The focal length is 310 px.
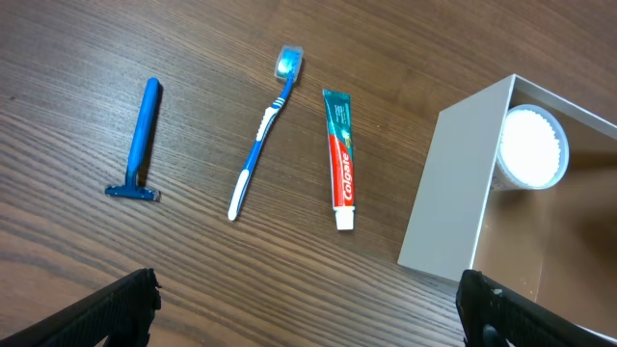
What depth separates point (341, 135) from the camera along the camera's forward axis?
31.6cm

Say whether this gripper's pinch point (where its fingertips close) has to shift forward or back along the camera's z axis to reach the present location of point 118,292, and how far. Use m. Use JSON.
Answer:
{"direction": "back", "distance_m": 0.018}

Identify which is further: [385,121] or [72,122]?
[385,121]

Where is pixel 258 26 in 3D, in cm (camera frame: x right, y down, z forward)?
(-5.3, -15.7, 33.0)

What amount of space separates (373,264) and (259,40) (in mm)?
263

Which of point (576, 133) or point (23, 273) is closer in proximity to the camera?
point (23, 273)

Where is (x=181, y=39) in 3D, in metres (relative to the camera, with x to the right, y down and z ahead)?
(-0.127, -0.135, 0.311)

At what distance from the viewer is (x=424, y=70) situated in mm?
367

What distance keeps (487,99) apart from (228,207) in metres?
0.26

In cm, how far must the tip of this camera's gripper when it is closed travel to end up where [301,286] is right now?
22.2

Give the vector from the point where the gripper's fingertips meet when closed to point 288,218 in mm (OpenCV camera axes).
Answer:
(-19, 10, 215)

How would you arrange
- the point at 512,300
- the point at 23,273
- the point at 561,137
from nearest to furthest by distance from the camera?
the point at 512,300
the point at 23,273
the point at 561,137

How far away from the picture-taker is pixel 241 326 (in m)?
0.29

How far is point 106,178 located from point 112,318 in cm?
24.7

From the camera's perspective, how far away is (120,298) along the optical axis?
0.08m

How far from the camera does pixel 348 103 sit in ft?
1.08

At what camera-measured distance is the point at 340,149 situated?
31.2 cm

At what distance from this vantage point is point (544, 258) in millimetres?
368

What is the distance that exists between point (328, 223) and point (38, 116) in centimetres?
28.2

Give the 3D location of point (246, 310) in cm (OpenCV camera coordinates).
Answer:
(-5.8, 12.7, 29.1)

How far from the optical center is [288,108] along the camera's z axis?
1.066 feet

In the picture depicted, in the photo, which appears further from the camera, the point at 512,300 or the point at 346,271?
the point at 346,271

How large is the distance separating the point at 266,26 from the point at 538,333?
342 millimetres

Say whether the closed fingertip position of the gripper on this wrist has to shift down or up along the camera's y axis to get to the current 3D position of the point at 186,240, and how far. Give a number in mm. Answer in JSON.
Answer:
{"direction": "down", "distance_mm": 27}

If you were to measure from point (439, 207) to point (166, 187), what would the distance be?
25.8 centimetres

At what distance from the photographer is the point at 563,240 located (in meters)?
0.36

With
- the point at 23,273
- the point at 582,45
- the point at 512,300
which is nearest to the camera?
the point at 512,300
